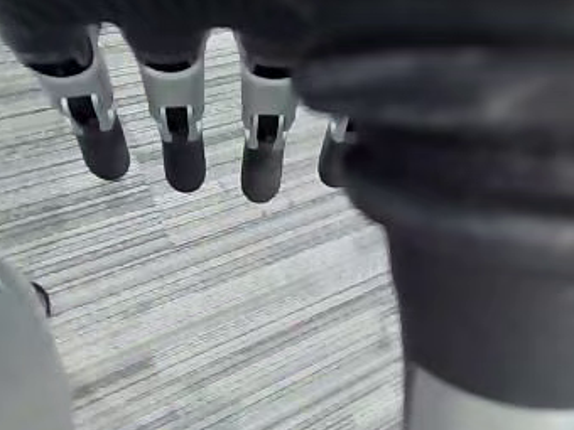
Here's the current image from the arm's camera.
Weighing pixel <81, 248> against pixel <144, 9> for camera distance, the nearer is pixel <144, 9>.
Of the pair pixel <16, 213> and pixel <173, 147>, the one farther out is pixel <16, 213>.
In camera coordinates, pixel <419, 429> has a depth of 7.6 cm.
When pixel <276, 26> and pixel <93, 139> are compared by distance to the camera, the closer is pixel <276, 26>.
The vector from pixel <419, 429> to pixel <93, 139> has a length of 13.2 cm.
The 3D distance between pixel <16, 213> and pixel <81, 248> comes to 7.8 cm.
